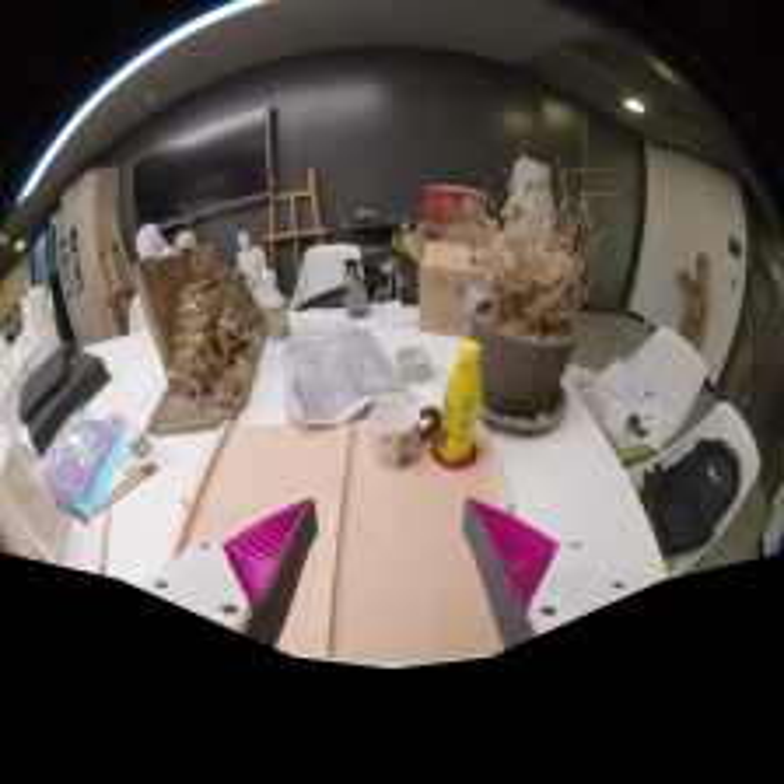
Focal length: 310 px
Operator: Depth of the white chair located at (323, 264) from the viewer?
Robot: About 175.4 centimetres.
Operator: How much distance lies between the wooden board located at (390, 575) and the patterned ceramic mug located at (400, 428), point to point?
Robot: approx 27.5 centimetres
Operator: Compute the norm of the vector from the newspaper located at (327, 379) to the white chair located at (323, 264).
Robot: About 129.4 centimetres.
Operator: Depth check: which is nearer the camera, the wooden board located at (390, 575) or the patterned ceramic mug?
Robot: The wooden board is closest.
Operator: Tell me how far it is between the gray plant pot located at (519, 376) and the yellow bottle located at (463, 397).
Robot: Just about 16.2 centimetres.
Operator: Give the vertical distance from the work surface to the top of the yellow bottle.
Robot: Its top is 22.6 centimetres up.
